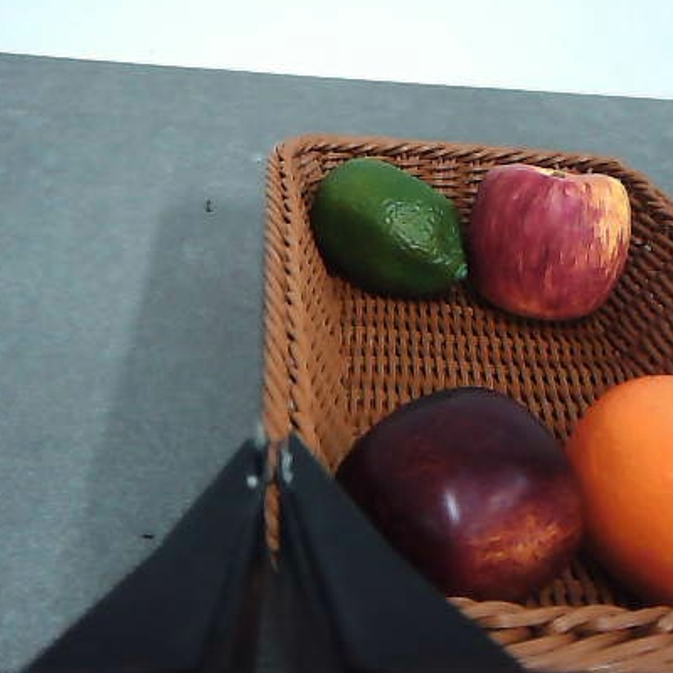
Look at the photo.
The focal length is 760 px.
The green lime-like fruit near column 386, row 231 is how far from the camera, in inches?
13.8 inches

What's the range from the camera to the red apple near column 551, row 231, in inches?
13.0 inches

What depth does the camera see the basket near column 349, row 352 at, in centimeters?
33.4 centimeters

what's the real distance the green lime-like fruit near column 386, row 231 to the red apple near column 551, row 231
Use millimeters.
71 millimeters

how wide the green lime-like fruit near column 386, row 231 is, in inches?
3.2 inches

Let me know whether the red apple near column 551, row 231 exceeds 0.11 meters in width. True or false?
false

